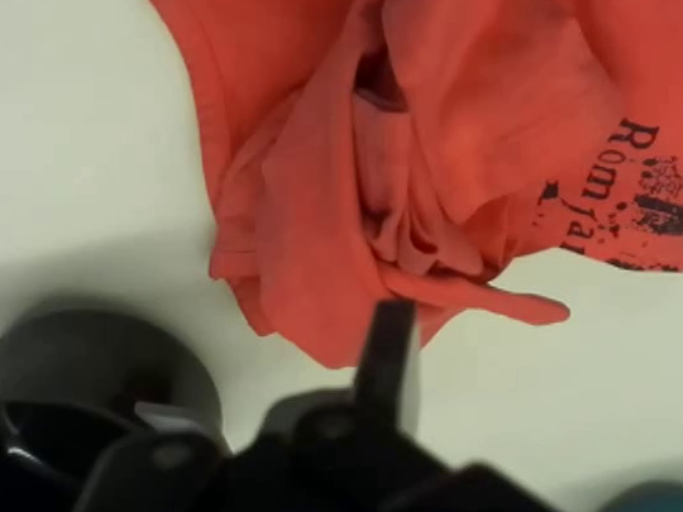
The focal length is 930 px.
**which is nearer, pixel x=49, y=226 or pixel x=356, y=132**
Pixel x=356, y=132.

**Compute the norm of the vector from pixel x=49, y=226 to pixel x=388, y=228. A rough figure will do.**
163 mm.

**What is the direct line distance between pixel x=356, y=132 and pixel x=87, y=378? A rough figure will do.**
142 mm.

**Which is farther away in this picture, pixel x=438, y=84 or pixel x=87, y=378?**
Pixel x=87, y=378.

